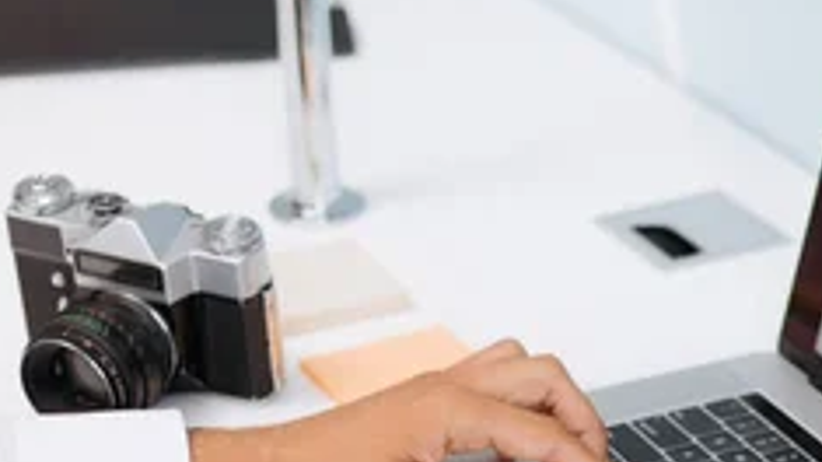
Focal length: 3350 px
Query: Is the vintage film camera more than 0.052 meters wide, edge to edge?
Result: yes
